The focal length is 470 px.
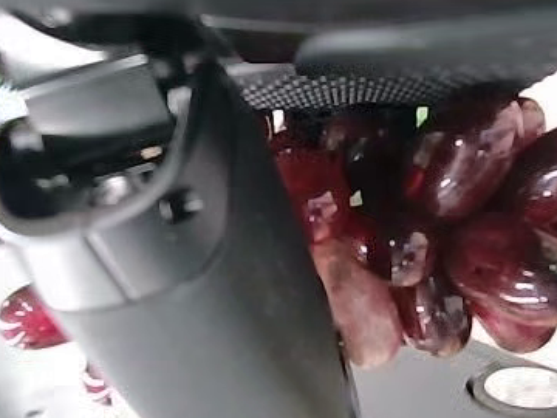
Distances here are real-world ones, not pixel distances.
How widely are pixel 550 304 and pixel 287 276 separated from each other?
0.047 metres

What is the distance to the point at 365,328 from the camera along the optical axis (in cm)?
9.4

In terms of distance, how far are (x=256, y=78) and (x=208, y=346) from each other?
0.039m

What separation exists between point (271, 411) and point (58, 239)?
4.0 centimetres

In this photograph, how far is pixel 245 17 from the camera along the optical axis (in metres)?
0.052

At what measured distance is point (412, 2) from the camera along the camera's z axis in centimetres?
4.9

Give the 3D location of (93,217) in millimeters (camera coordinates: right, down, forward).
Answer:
(-20, 1, 52)

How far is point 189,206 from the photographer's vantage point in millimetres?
54

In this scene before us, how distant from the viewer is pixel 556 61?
0.204 ft

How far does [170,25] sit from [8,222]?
1.11 inches

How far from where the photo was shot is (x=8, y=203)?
5.6cm

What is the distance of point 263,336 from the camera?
0.065 meters

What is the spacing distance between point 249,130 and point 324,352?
3.9cm

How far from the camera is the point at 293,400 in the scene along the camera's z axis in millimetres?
73

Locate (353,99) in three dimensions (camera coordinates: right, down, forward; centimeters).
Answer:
(1.3, -1.9, 8.3)

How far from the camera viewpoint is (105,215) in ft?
0.170

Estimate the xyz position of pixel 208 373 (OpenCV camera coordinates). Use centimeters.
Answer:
(-1.0, 2.3, 6.3)

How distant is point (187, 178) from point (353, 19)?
25mm
